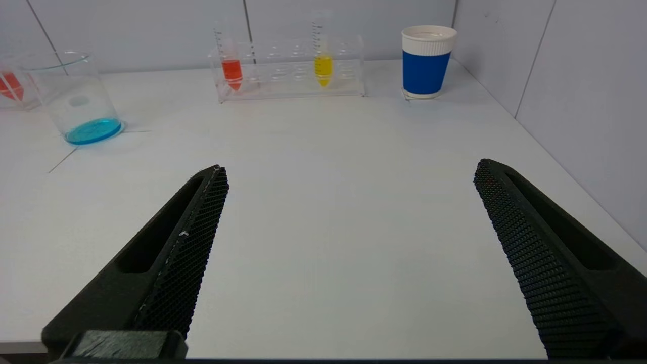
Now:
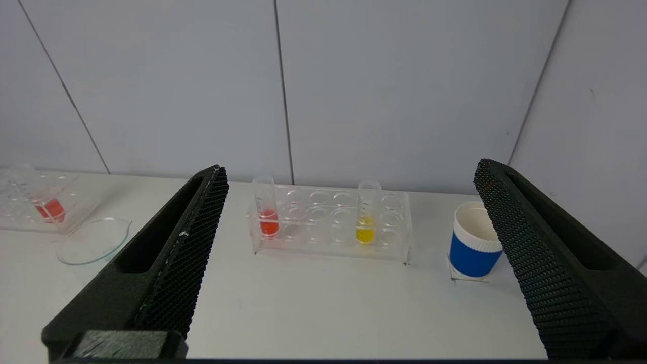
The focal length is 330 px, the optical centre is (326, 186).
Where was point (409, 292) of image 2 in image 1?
[367, 108]
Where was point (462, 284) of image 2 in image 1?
[416, 103]
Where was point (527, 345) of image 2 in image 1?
[473, 124]
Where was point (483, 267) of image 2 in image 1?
[434, 80]
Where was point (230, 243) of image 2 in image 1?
[197, 99]
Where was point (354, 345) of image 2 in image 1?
[318, 139]
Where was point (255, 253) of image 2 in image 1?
[221, 102]
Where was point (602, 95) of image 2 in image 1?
out of view
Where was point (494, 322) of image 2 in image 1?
[444, 116]
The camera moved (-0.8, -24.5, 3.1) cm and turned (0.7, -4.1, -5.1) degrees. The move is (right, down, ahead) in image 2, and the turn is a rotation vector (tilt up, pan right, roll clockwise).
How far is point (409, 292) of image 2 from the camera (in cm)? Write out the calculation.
In image 1: (367, 108)
Lens distortion: small
With the camera's turn undone = (367, 108) rotated by (-0.7, 4.1, 5.1) degrees = (398, 116)
Shift in y = 116 - 292 = -176 px
Pixels from centre = 116 - 186 = -70 px
Depth = (focal length × move down - pixels from centre × move ahead) / shift = (330 × (-24.5) - (-70) × 3.1) / (-176) = (-8085 - (-217)) / (-176) = -7868 / (-176) = 44.7 cm
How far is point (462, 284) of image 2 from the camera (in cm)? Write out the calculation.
In image 1: (416, 103)
Lens distortion: small
With the camera's turn undone = (416, 103) rotated by (-0.7, 4.1, 5.1) degrees = (449, 115)
Shift in y = 115 - 284 = -169 px
Pixels from centre = 115 - 186 = -71 px
Depth = (focal length × move down - pixels from centre × move ahead) / shift = (330 × (-24.5) - (-71) × 3.1) / (-169) = (-8085 - (-220.1)) / (-169) = -7864.9 / (-169) = 46.5 cm
